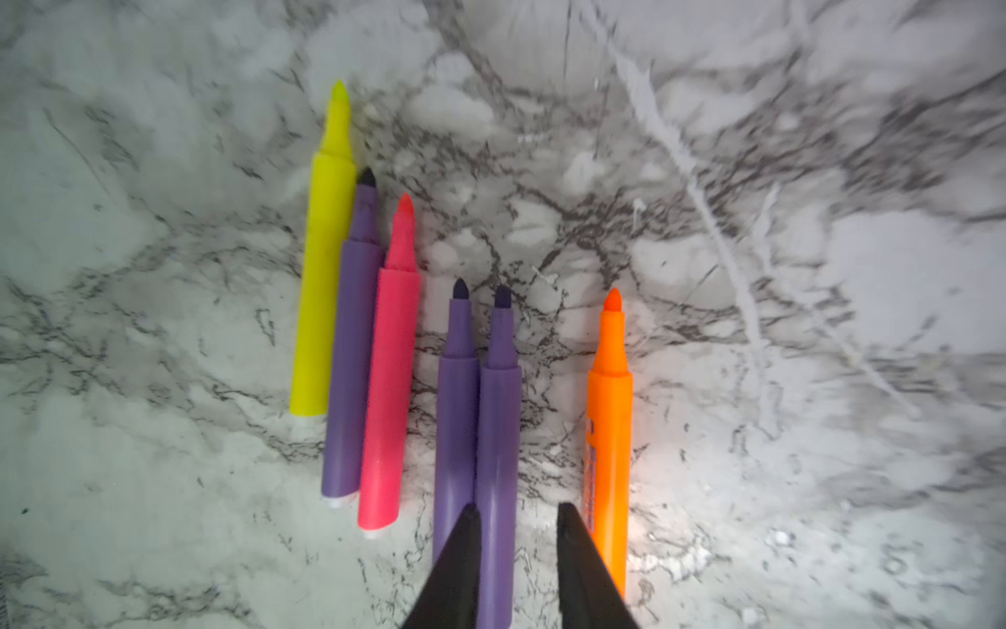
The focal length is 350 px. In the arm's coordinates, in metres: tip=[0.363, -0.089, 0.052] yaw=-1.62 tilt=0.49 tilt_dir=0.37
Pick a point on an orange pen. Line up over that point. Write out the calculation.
Orange pen: pixel (609, 381)
Spot straight below the gripper: (536, 458)
Error right in the picture ≈ 0.025 m
Error up in the picture ≈ 0.031 m
Picture right, in the arm's axes = (cos(yaw), sin(yaw)) = (cos(-1.62), sin(-1.62)) = (-0.049, -0.999)
Picture up, in the arm's axes = (-sin(yaw), cos(yaw)) = (0.999, -0.049)
Move = error right * picture right + error up * picture up = 0.025 * (-0.049, -0.999) + 0.031 * (0.999, -0.049) = (0.030, -0.026) m
New position = tip + move = (0.363, -0.089) + (0.030, -0.026) = (0.393, -0.115) m
Length of the move = sqrt(0.030^2 + (-0.026)^2) = 0.040 m
Lined up before moving (within 0.02 m)? 0.040 >= 0.02, so no
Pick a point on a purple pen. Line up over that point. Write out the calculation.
Purple pen: pixel (501, 372)
Spot straight below the gripper: (536, 458)
Error right in the picture ≈ -0.010 m
Error up in the picture ≈ 0.033 m
Picture right, in the arm's axes = (cos(yaw), sin(yaw)) = (cos(-1.62), sin(-1.62)) = (-0.049, -0.999)
Picture up, in the arm's axes = (-sin(yaw), cos(yaw)) = (0.999, -0.049)
Move = error right * picture right + error up * picture up = -0.010 * (-0.049, -0.999) + 0.033 * (0.999, -0.049) = (0.033, 0.008) m
New position = tip + move = (0.363, -0.089) + (0.033, 0.008) = (0.396, -0.081) m
Length of the move = sqrt(0.033^2 + 0.008^2) = 0.034 m
Lined up before moving (within 0.02 m)? 0.034 >= 0.02, so no
